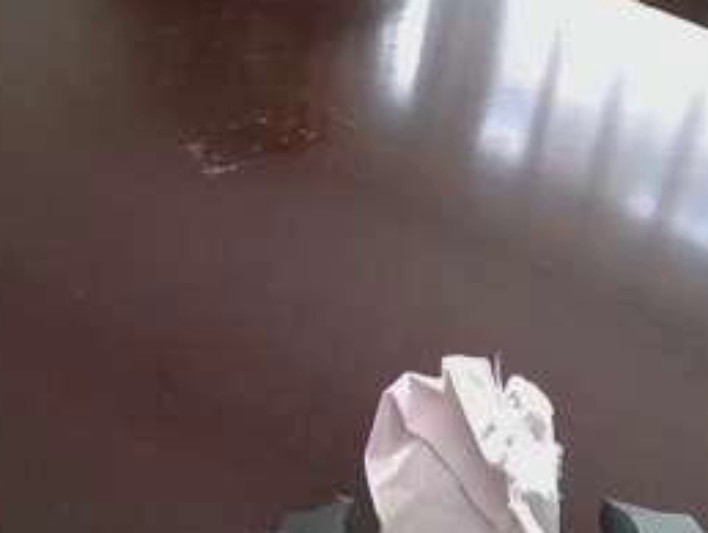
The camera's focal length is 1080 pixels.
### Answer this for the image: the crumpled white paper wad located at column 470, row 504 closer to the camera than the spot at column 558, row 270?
yes

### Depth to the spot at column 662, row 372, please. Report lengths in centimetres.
I'd say 27.5 centimetres.

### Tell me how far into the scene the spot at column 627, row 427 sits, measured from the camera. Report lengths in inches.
Roughly 10.1 inches from the viewpoint.

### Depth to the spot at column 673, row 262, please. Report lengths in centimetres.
It's about 31.6 centimetres away.

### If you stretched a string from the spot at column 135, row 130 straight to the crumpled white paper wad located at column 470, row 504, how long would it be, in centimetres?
approx 19.2 centimetres

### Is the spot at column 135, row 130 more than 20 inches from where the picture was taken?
no

